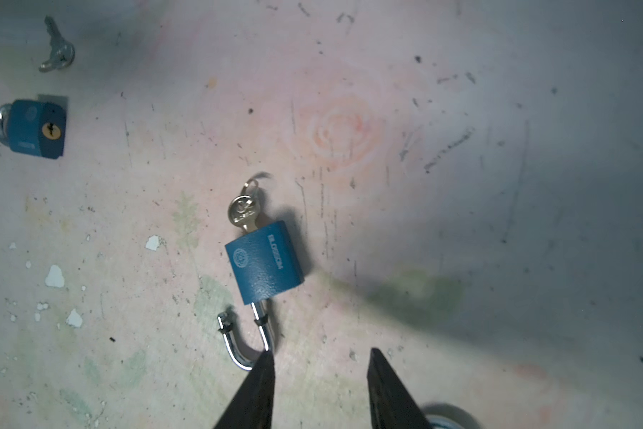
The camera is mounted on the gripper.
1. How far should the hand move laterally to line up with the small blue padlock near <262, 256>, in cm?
Left by 2.8 cm.
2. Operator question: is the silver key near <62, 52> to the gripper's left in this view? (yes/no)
Yes.
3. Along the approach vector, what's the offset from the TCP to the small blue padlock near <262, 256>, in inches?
1.9 in.
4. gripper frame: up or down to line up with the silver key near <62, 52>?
Up.
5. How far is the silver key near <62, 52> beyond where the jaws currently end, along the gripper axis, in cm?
15.7 cm.
